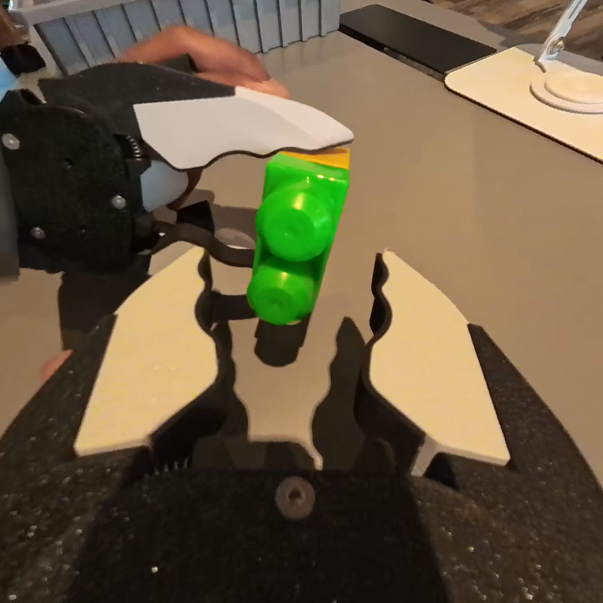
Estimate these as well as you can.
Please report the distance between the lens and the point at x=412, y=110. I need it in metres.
0.334 metres

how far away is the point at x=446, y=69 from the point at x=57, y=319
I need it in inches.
18.9 inches

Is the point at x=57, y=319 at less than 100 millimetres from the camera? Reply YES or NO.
NO

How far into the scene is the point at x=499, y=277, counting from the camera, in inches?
8.8 inches

